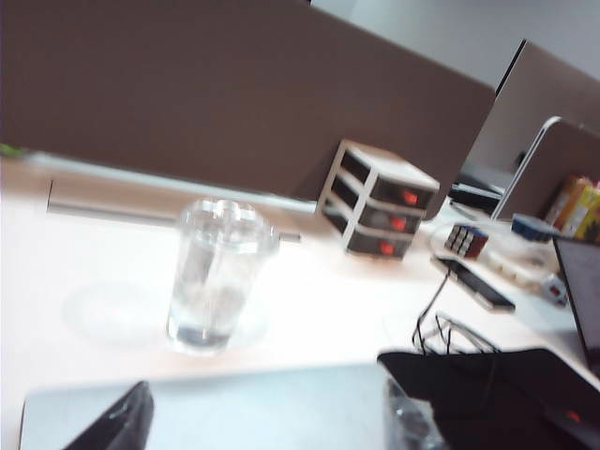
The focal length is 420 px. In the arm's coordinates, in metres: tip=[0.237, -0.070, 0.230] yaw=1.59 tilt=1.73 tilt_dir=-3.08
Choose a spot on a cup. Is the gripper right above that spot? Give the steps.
Cup: at (228, 241)
Spot straight below the gripper: below the image
Gap right in the image ~ -0.038 m
Gap up in the image ~ 0.262 m
Image right, in the arm's axes = (cos(yaw), sin(yaw)) = (cos(1.59), sin(1.59)) = (-0.019, 1.000)
Image up, in the arm's axes = (-sin(yaw), cos(yaw)) = (-1.000, -0.019)
Move = gap right * image right + gap up * image up = -0.038 * (-0.019, 1.000) + 0.262 * (-1.000, -0.019) = (-0.261, -0.043) m
Target = tip + move = (0.237, -0.070) + (-0.261, -0.043) = (-0.024, -0.113) m
Distance to move = sqrt((-0.261)**2 + (-0.043)**2) = 0.265 m
Lined up (within 0.02 m)? 0.265 >= 0.02, so no
